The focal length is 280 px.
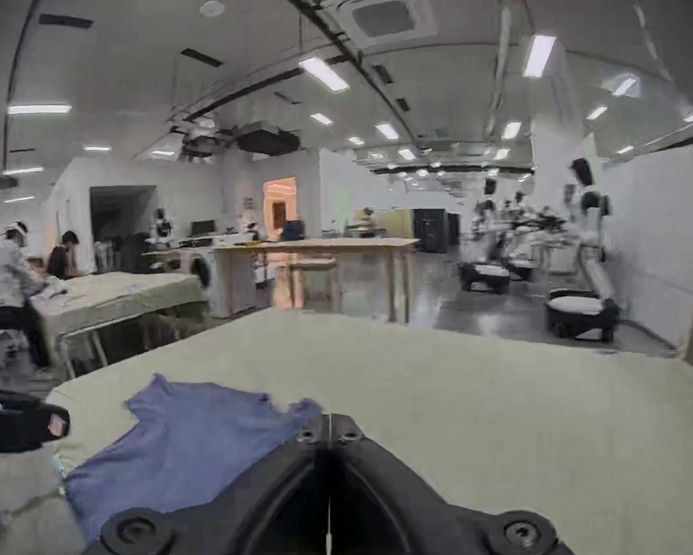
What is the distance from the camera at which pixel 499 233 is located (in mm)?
3352

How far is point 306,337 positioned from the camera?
1.02m

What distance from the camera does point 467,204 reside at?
296.25 inches

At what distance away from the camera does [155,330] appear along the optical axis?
2.01 metres

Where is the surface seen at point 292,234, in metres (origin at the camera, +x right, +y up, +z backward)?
(-0.525, 0.430, -2.715)

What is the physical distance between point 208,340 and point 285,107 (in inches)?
349.96

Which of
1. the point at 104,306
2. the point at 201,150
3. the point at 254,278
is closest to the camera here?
the point at 104,306

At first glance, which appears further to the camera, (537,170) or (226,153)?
(226,153)

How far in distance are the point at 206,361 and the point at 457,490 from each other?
0.79 metres

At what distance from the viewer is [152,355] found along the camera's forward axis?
2.716 feet

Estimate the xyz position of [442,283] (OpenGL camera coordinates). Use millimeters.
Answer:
(1536, -76, -4351)

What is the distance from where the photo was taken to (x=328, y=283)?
327.5 centimetres

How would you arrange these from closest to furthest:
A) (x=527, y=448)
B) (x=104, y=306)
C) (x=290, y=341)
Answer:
(x=527, y=448) < (x=290, y=341) < (x=104, y=306)

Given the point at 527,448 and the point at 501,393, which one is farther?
the point at 501,393

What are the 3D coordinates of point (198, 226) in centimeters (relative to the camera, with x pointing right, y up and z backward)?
(-400.9, 144.5, -690.3)

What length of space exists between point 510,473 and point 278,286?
4327 millimetres

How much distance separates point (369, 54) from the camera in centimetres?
535.7

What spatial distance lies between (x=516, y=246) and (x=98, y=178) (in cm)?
872.5

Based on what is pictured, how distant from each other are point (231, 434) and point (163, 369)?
0.44 meters

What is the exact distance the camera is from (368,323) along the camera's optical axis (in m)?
1.16

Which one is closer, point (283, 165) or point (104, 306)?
point (104, 306)

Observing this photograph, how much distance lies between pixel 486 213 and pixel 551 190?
258.3cm

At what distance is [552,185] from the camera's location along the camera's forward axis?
171.17 inches
